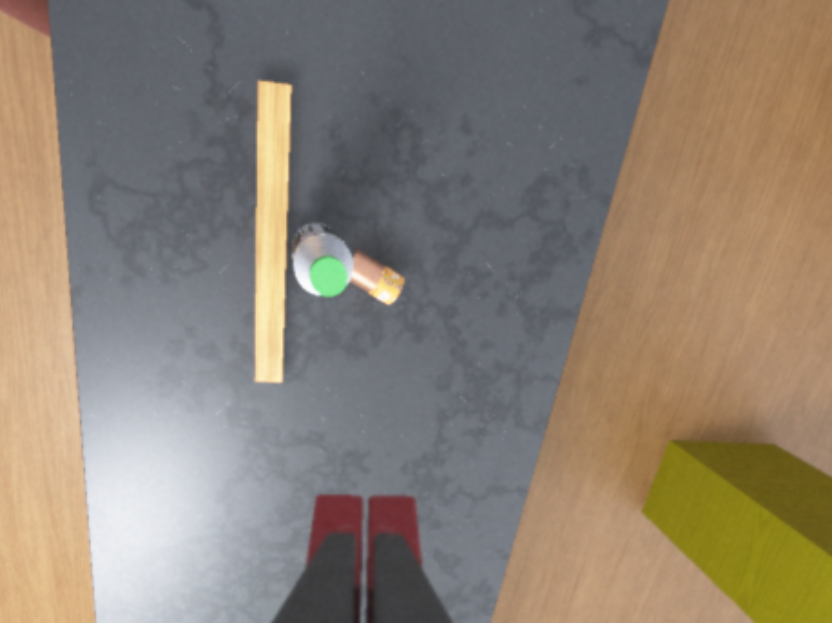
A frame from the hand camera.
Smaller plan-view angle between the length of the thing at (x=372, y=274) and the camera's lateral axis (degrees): 34 degrees
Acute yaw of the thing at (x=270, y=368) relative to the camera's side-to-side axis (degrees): 83 degrees
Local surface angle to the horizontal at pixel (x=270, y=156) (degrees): 0 degrees
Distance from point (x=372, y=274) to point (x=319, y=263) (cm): 13.7 cm
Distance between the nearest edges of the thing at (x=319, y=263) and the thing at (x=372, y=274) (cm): 0.6 cm
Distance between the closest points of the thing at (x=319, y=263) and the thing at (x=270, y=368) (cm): 0.7 cm
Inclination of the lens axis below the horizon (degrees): 69 degrees
